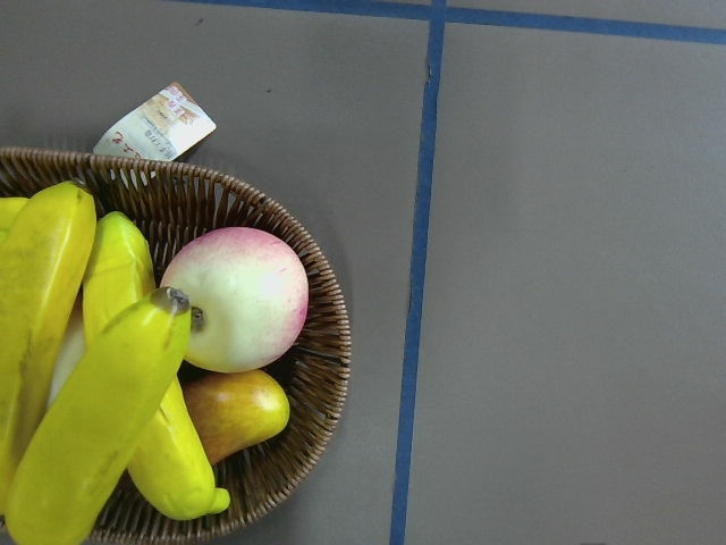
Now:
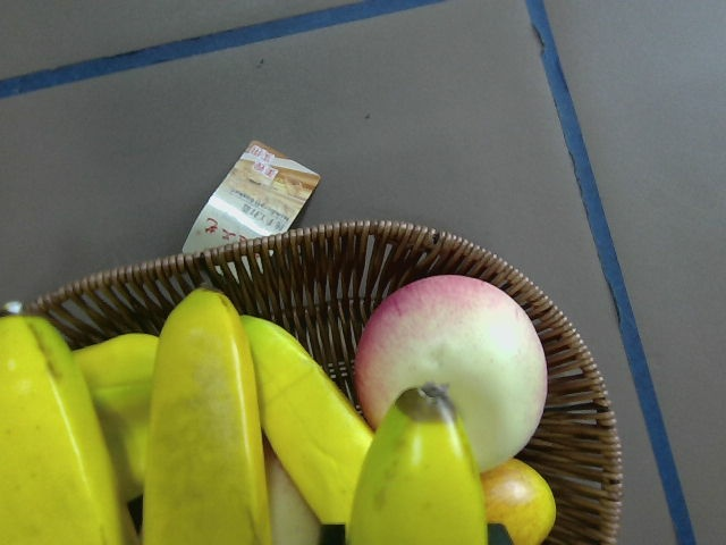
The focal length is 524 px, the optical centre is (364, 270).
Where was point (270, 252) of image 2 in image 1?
[141, 172]
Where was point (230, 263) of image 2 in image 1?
[111, 170]
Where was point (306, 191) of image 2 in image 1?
[201, 134]
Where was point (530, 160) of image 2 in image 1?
[384, 166]
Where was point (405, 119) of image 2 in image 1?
[297, 102]
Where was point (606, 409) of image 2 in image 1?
[345, 365]
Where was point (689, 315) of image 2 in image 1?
[466, 326]
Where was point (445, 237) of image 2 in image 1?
[268, 202]
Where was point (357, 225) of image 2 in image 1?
[207, 172]
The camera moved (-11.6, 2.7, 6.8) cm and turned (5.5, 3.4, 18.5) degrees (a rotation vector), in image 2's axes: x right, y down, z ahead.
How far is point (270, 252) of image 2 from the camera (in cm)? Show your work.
Same point in image 1: (141, 172)
Lens distortion: small
With the camera's turn undone = (141, 172) rotated by (-5.5, -3.4, -18.5) degrees = (93, 302)
Parallax in x = 93 − 270 = -177 px
Pixels from centre = 93 − 364 = -271 px
Depth = (focal length × move right − pixels from centre × move ahead) ÷ parallax = (524 × (-11.6) − (-271) × 6.8) ÷ (-177) = (-6078.4 − (-1842.8)) ÷ (-177) = -4235.6 ÷ (-177) = 23.9 cm
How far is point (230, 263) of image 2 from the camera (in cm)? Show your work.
Same point in image 1: (111, 170)
Lens distortion: small
With the camera's turn undone = (111, 170) rotated by (-5.5, -3.4, -18.5) degrees = (62, 310)
Parallax in x = 62 − 230 = -168 px
Pixels from centre = 62 − 364 = -302 px
Depth = (focal length × move right − pixels from centre × move ahead) ÷ parallax = (524 × (-11.6) − (-302) × 6.8) ÷ (-168) = (-6078.4 − (-2053.6)) ÷ (-168) = -4024.8 ÷ (-168) = 24.0 cm
